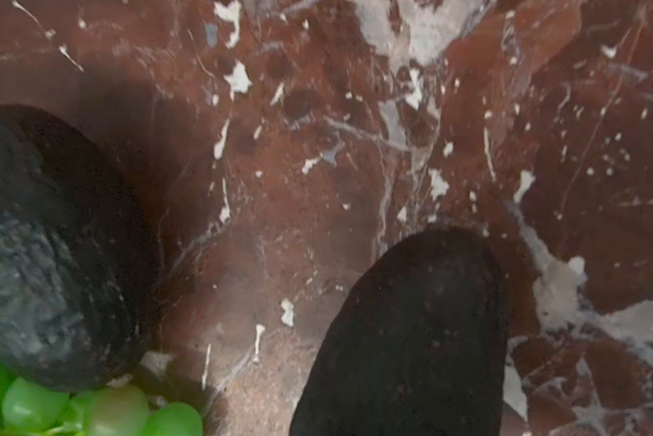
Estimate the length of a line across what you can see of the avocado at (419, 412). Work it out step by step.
Real span ≈ 5.1 cm
Opposite edges: (302, 393), (499, 426)
Apparent span = √((499 − 302)² + (426 − 393)²) = 200 px
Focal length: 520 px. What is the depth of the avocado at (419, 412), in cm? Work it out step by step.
Distance from the camera = focal length × real span / apparent span = 520 × 5.1 / 200 = 13.3 cm
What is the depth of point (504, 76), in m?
0.175
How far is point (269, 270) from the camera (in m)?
0.185
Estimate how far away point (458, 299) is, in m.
0.134
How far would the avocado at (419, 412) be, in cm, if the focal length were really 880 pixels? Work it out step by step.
Distance from the camera = focal length × real span / apparent span = 880 × 5.1 / 200 = 22.4 cm
